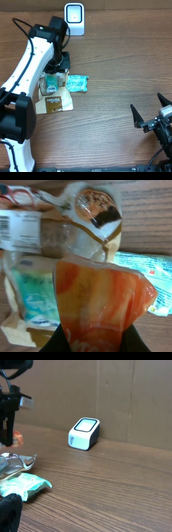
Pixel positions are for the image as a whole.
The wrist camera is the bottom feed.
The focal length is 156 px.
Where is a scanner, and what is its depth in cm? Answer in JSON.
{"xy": [83, 433], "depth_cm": 56.0}
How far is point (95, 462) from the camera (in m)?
0.50
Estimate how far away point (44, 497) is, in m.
0.35
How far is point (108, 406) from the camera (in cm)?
62.8
